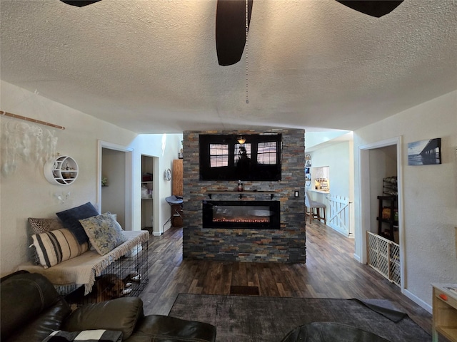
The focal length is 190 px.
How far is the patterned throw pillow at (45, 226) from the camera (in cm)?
185.2
